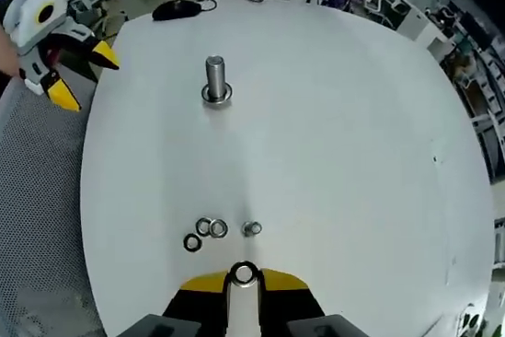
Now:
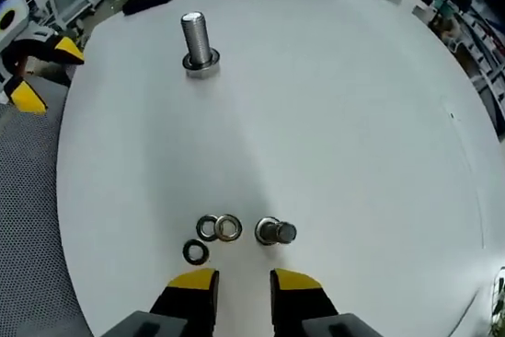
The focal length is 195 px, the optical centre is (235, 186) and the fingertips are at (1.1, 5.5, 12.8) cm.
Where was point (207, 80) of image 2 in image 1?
[219, 111]
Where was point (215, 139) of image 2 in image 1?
[218, 162]
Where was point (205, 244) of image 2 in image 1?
[200, 238]
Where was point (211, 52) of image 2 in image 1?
[225, 87]
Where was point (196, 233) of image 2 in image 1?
[195, 229]
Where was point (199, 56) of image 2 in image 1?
[215, 91]
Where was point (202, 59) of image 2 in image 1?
[218, 94]
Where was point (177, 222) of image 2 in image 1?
[182, 219]
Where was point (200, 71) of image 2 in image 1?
[214, 103]
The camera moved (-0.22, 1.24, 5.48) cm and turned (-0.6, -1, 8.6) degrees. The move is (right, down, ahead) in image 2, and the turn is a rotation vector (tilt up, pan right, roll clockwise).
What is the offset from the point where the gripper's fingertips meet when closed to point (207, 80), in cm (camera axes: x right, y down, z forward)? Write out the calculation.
In image 1: (219, 111)
Lens distortion: too large to triangulate
Depth by eye ~ 16.9 cm
Right of the camera ~ -2.8 cm
Down from the camera ~ -10.3 cm
From the fingertips = (right, down, depth) - fingertips = (-2.8, -10.3, 16.9) - (1.1, 5.5, 12.8) = (-3.9, -15.8, 4.1) cm
Between the fingers? no
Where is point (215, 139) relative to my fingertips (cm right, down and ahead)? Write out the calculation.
In image 1: (218, 162)
Lens distortion: small
Corrected for the turn = (218, 162) rotated by (0.6, 1, -8.6) degrees = (218, 163)
Disparity in y = 163 - 139 = 24 px
Pixels from centre = 163 - 186 = -23 px
Depth = (focal length * move down - pixels from centre * move ahead) / disparity = (195 * 1.24 - (-23) * 5.48) / 24 = (241.8 - (-126.04)) / 24 = 367.84 / 24 = 15.3 cm
Right of the camera = (x - centre x) * depth / focal length = (215 - 235) * 15.3 / 195 = -1.6 cm
Down from the camera = (y - centre y) * depth / focal length = (139 - 186) * 15.3 / 195 = -3.7 cm
From the fingertips = (right, down, depth) - fingertips = (-1.6, -3.7, 15.3) - (1.1, 5.5, 12.8) = (-2.7, -9.2, 2.5) cm
Between the fingers? no
